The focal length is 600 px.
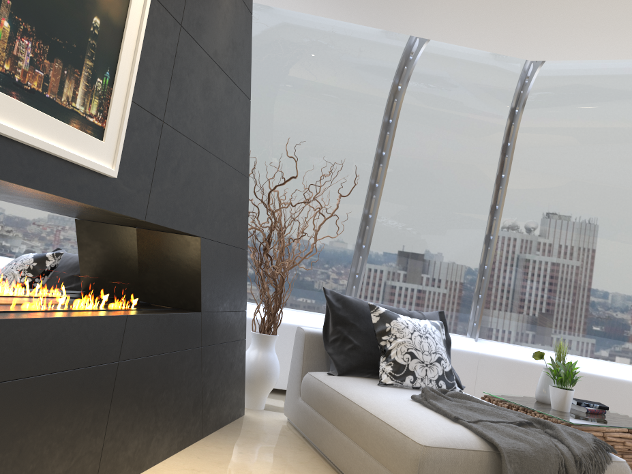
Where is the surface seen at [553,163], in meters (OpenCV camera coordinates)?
(2.20, -0.68, 5.55)

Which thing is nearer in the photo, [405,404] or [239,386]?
[405,404]

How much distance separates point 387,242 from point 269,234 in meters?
1.68

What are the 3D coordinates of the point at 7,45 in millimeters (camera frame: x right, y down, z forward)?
(-853, -529, 1675)

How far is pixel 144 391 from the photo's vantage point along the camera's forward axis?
9.16ft

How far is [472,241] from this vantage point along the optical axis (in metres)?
5.90

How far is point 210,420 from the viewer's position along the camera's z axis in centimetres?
371

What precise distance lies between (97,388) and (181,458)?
99cm

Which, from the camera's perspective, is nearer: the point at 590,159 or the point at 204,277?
the point at 204,277

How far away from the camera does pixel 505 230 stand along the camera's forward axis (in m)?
5.83

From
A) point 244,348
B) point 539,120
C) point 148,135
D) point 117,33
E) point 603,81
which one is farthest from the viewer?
point 539,120

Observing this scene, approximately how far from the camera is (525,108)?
18.1ft

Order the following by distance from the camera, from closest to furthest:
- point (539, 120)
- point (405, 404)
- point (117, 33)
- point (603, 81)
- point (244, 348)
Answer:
point (117, 33)
point (405, 404)
point (244, 348)
point (603, 81)
point (539, 120)

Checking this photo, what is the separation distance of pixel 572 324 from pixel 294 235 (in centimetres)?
275

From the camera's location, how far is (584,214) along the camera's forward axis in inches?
216

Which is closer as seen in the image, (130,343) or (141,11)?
(141,11)

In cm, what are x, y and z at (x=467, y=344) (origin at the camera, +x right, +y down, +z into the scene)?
(144, 101, 572)

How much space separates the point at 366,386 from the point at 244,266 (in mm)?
1082

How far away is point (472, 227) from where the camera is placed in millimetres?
5866

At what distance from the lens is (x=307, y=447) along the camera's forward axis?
12.5 ft

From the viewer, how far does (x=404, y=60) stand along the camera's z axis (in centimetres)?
526

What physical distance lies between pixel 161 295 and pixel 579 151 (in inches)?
158

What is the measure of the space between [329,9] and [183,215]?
206 centimetres
